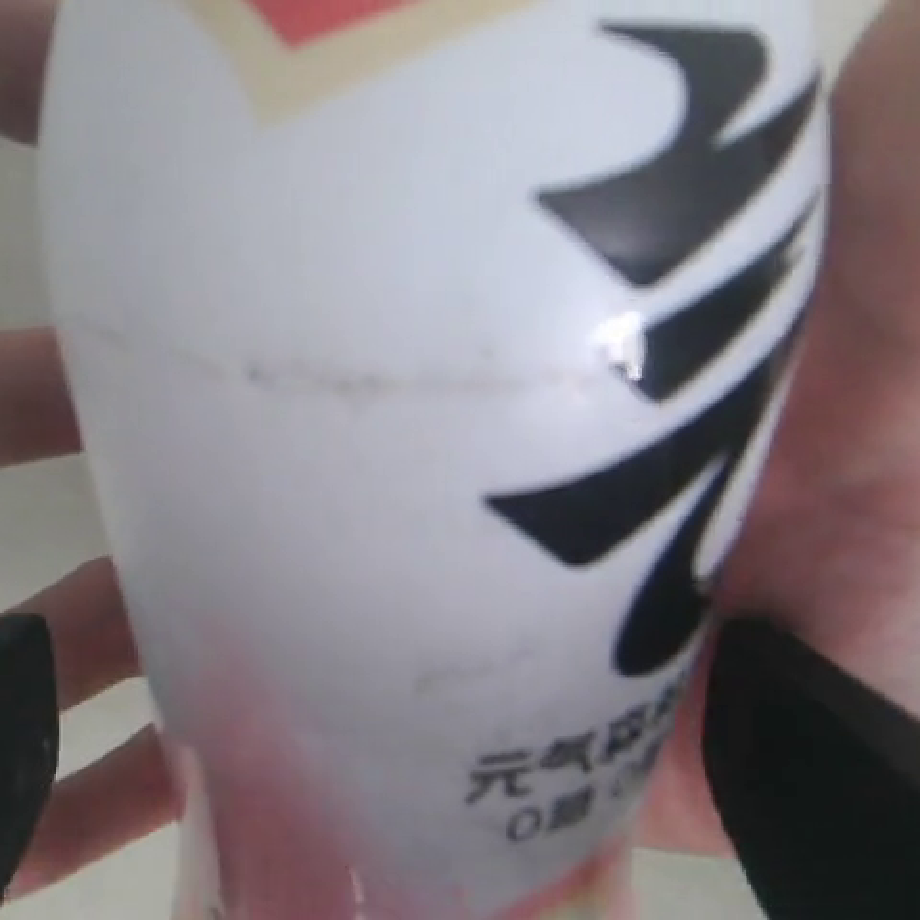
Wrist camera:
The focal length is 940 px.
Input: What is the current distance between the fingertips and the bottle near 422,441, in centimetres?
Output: Around 6.2cm to the bottle near 422,441.
